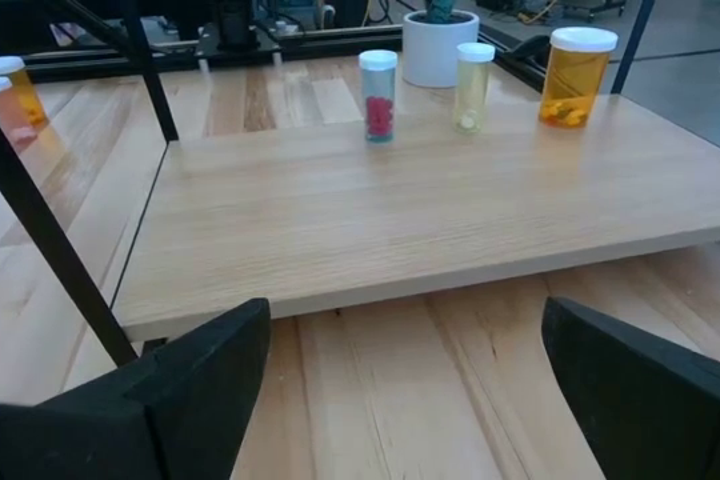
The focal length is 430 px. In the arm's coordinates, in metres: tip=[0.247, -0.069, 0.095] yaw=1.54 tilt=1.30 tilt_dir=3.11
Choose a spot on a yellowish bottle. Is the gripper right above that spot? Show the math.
Yellowish bottle: pixel (475, 52)
Going straight down, the gripper lands: below the image
Error right in the image: about 0.071 m
Error up in the image: about 0.268 m
Image right, in the arm's axes = (cos(yaw), sin(yaw)) = (cos(1.54), sin(1.54)) = (0.031, 1.000)
Image up, in the arm's axes = (-sin(yaw), cos(yaw)) = (-1.000, 0.031)
Move = error right * image right + error up * image up = 0.071 * (0.031, 1.000) + 0.268 * (-1.000, 0.031) = (-0.266, 0.079) m
New position = tip + move = (0.247, -0.069) + (-0.266, 0.079) = (-0.019, 0.010) m
Length of the move = sqrt((-0.266)^2 + 0.079^2) = 0.277 m
Lined up (within 0.02 m)? 0.277 >= 0.02, so no
